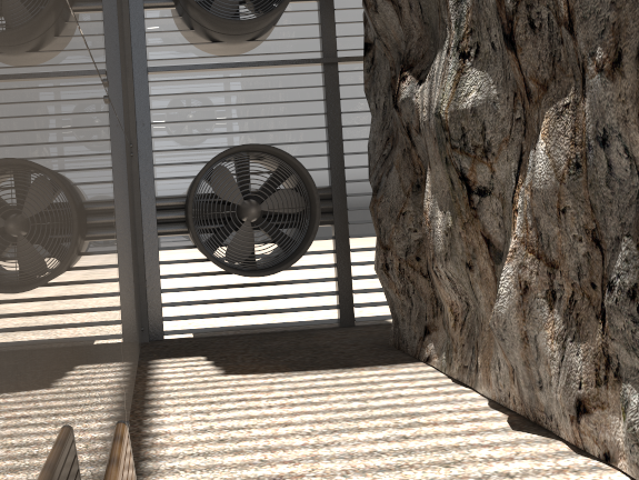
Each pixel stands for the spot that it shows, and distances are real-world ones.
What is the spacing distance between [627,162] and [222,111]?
8.26 meters

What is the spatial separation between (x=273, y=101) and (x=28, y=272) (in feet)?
36.5

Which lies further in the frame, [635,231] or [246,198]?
[246,198]

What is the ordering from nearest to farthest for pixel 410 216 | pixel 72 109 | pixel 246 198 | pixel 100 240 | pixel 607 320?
pixel 72 109 → pixel 100 240 → pixel 607 320 → pixel 410 216 → pixel 246 198

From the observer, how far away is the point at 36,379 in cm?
236

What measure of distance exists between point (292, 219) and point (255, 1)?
2931 mm

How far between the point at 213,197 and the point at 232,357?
6.81 ft

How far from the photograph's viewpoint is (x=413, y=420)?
24.5 feet

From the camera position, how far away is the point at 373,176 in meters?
11.2

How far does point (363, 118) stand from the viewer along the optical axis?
13.5 metres

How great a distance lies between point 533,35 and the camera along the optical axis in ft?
21.8

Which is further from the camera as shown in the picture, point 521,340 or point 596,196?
point 521,340

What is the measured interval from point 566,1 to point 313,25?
749 cm

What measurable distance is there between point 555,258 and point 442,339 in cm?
342

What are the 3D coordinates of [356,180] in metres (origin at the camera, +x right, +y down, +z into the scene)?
(0.49, -0.80, 13.33)

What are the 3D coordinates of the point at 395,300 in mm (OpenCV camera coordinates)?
(797, 641, 10678)

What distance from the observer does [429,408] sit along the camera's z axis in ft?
25.8

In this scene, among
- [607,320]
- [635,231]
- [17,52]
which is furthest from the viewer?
[607,320]

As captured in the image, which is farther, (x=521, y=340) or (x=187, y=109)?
(x=187, y=109)

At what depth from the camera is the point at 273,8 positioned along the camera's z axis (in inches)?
507

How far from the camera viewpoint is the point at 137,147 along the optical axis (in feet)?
42.1

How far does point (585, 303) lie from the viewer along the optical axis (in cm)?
633

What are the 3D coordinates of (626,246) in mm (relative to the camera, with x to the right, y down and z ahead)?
(1680, 29, 5613)
